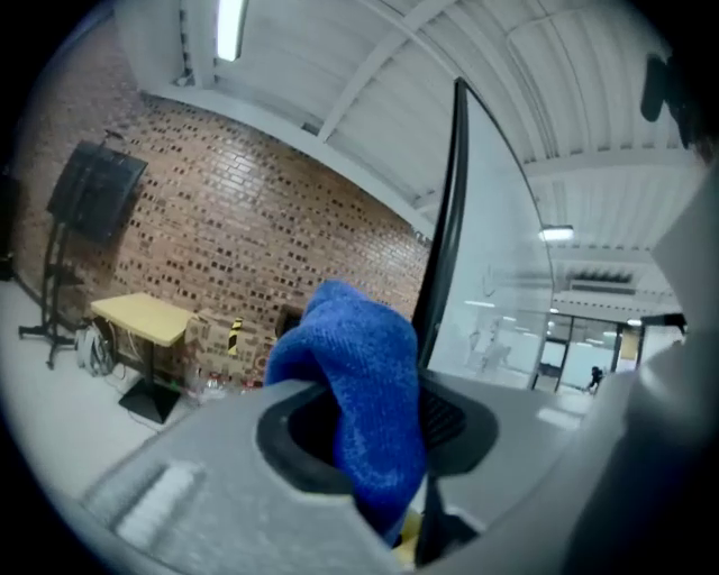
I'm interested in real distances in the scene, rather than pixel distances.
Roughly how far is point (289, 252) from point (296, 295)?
0.40 m

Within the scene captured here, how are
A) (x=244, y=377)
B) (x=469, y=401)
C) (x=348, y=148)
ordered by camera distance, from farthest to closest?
(x=348, y=148) → (x=244, y=377) → (x=469, y=401)

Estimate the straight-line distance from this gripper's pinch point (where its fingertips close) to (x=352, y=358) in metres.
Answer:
0.05

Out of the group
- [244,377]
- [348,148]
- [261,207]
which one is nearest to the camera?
[244,377]

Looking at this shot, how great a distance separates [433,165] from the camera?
64.86 inches

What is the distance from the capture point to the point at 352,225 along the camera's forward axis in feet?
5.67

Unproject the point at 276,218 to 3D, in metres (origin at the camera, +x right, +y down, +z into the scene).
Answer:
(-0.800, -0.612, 1.323)

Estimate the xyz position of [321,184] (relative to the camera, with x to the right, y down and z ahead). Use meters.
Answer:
(-0.466, -1.033, 1.511)

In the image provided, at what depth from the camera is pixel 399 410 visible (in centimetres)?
6.3

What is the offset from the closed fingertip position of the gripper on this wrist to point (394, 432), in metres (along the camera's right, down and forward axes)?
(0.003, 0.008, -0.050)

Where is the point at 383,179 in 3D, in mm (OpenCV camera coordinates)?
(189, -1404, 1965)

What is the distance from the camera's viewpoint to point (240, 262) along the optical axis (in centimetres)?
119.9

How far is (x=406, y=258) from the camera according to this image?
7.176 ft

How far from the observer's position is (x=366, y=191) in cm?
179.6

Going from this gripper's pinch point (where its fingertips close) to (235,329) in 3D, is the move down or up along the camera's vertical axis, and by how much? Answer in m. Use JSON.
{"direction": "down", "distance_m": 0.224}

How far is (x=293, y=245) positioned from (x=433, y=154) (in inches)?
67.85

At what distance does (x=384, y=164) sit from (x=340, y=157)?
0.57m

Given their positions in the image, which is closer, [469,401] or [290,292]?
[469,401]

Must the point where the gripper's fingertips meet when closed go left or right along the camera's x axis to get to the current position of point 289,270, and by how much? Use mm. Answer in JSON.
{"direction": "left", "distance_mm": 711}

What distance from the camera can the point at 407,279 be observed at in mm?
2223

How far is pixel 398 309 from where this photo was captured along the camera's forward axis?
2.18 m

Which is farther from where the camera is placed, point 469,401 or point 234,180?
point 234,180

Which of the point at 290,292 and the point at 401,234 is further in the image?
the point at 401,234

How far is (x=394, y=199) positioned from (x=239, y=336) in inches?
85.21

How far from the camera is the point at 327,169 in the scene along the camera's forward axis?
1526mm

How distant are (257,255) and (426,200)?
2.17 metres

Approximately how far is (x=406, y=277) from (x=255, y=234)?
5.788ft
